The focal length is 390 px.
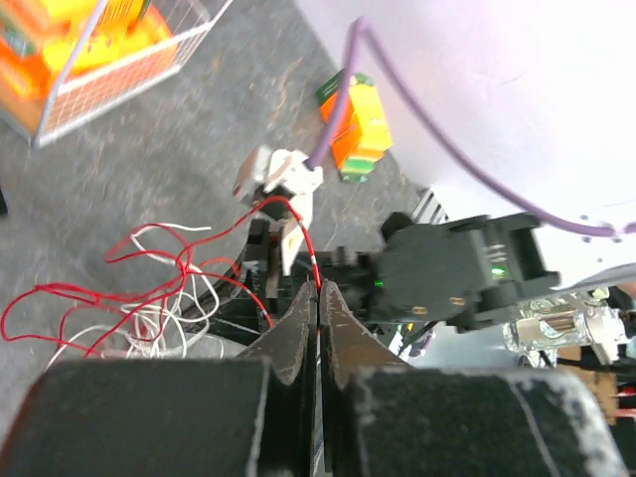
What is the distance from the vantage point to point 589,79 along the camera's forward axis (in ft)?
1.950

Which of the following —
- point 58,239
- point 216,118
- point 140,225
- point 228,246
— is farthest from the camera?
point 216,118

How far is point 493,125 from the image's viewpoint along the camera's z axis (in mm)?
691

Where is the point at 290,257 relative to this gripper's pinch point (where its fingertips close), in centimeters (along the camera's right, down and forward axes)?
(-2.0, -0.7, 11.2)

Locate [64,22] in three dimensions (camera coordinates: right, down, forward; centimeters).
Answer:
(-19.9, -16.6, 29.5)

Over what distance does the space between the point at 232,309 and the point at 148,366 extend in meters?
0.280

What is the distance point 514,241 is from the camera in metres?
0.288

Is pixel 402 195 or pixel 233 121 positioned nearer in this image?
pixel 233 121

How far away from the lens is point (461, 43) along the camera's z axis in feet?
2.103

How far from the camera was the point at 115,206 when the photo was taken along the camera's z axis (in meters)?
0.365

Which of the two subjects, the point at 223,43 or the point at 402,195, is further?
the point at 402,195

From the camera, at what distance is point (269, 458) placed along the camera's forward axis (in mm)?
41

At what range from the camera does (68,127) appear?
1.164ft

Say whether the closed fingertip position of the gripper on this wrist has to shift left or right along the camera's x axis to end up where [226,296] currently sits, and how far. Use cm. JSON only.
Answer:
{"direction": "left", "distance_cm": 7.3}

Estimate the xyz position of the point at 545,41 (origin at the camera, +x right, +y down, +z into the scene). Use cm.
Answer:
(33.9, -30.4, 59.2)

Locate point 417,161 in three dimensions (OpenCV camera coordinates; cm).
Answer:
(19.0, -15.8, 79.1)

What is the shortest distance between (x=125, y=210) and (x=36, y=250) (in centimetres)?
8.2

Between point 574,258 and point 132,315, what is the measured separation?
0.366 meters

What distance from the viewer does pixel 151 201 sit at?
1.280 feet

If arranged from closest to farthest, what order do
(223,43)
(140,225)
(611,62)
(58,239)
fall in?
(58,239) → (140,225) → (223,43) → (611,62)

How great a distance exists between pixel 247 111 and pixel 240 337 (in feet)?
1.062

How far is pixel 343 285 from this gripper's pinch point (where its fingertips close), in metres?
0.137

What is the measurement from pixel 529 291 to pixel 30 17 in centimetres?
41.6

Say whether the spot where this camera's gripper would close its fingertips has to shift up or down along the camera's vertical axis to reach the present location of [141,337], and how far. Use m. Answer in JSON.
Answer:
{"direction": "down", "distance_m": 0.068}

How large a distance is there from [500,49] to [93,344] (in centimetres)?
68.6

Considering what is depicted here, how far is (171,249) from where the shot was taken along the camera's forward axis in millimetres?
389

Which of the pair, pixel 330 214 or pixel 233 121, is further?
pixel 330 214
